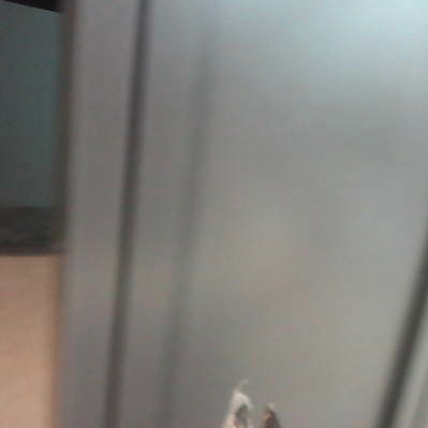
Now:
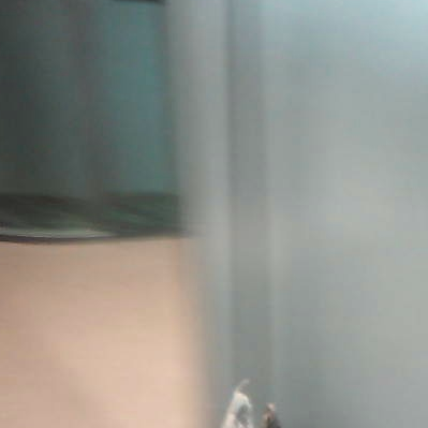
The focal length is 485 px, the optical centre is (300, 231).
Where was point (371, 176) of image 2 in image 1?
[245, 279]
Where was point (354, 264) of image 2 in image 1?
[225, 355]
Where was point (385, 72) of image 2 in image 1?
[262, 194]
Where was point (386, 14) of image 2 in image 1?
[266, 147]
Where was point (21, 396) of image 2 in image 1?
out of view
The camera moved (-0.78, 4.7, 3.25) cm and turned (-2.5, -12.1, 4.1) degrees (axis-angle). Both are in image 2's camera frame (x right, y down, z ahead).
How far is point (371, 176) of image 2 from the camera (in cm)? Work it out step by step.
Same point in image 1: (245, 279)
Lens distortion: small
Without the rotation = (245, 279) rotated by (2.5, 12.1, -4.1) degrees = (351, 258)
Parallax in y = 258 - 176 = 82 px
Pixels from centre = 258 - 231 = 27 px
Depth = (focal length · move down - pixels from centre · move ahead) / parallax = (485 · 4.7 - 27 · 3.25) / 82 = (2279.5 - 87.75) / 82 = 2191.75 / 82 = 26.7 cm
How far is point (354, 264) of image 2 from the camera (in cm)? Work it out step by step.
Same point in image 1: (225, 355)
Lens distortion: small
Without the rotation = (225, 355) rotated by (2.5, 12.1, -4.1) degrees = (336, 333)
Parallax in y = 333 - 264 = 69 px
Pixels from centre = 333 - 231 = 102 px
Depth = (focal length · move down - pixels from centre · move ahead) / parallax = (485 · 4.7 - 102 · 3.25) / 69 = (2279.5 - 331.5) / 69 = 1948 / 69 = 28.2 cm
